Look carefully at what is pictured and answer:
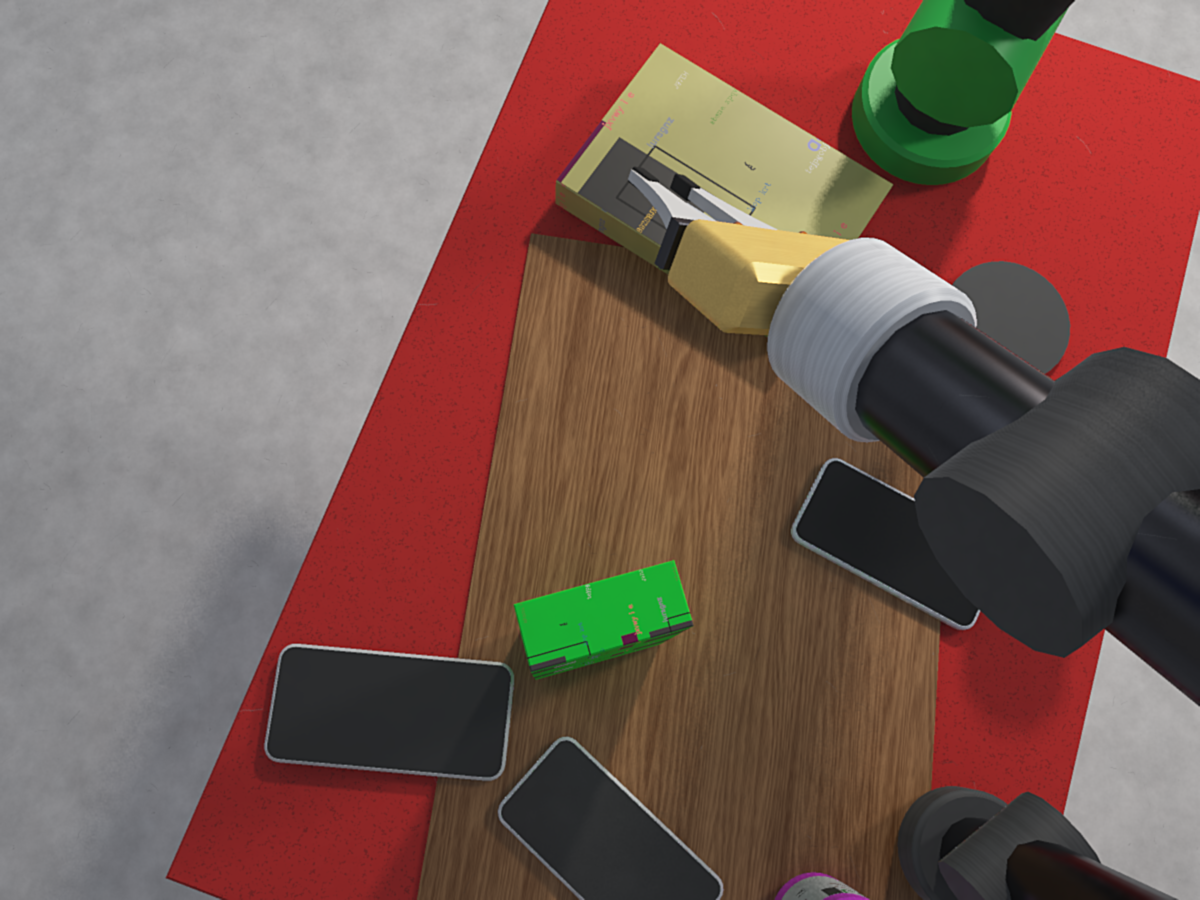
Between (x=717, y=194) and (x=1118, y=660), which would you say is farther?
(x=1118, y=660)

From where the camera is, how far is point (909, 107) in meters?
0.765

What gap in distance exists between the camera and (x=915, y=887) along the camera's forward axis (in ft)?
2.157

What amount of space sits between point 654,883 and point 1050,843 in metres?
0.243

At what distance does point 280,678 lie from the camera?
0.677 metres

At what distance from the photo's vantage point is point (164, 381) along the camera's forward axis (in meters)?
1.597

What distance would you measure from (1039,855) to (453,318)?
0.514 metres

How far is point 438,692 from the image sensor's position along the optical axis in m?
0.679

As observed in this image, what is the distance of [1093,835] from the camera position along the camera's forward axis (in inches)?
58.85

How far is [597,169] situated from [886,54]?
0.250 m

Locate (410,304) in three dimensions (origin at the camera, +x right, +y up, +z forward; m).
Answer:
(-0.309, 0.237, 1.648)

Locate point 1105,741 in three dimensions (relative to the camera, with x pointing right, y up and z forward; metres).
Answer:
(0.764, -0.441, 1.529)

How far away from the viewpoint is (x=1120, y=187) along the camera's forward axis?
809mm

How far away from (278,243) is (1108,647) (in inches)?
57.80

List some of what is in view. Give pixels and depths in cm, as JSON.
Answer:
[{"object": "book", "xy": [716, 156], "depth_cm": 75.7}, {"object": "phone", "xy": [878, 541], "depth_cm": 71.9}]

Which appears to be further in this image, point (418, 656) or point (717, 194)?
point (717, 194)

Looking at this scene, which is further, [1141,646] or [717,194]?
[717,194]

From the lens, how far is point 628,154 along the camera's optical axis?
0.754 m
